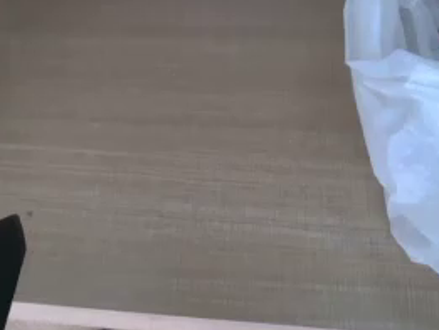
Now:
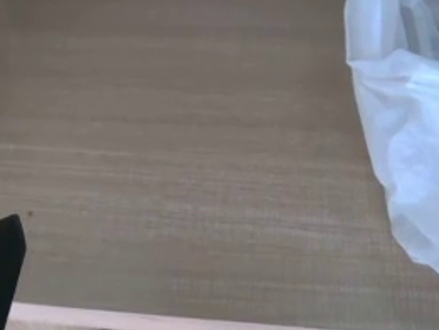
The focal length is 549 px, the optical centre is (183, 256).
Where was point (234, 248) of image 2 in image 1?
[234, 247]
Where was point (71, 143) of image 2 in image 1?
[71, 144]
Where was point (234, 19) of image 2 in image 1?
[234, 20]
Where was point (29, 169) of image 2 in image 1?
[29, 169]
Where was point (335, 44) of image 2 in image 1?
[334, 45]
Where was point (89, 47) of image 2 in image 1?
[90, 48]
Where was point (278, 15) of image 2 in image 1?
[277, 16]
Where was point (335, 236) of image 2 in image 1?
[335, 236]
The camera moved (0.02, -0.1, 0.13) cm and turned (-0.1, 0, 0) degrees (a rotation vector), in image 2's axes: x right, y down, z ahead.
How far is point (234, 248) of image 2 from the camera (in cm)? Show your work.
Same point in image 1: (234, 247)
Lens distortion: small
Corrected for the turn = (234, 247) rotated by (0.1, 0, 0) degrees = (234, 246)
Shift in y = 246 − 248 = -2 px, too small to triangulate
Estimated depth ≈ 37.8 cm
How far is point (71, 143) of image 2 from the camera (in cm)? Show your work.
Same point in image 1: (71, 144)
Lens distortion: small
Corrected for the turn = (71, 144) rotated by (0.1, 0, 0) degrees = (71, 143)
Shift in x = 71 − 71 = 0 px, too small to triangulate
Estimated depth ≈ 43.3 cm
